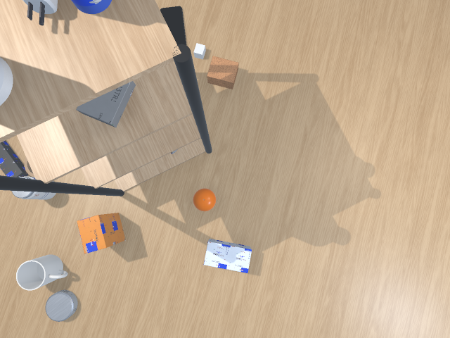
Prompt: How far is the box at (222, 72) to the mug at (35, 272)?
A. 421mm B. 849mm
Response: B.

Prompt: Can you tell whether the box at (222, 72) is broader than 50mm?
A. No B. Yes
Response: B.

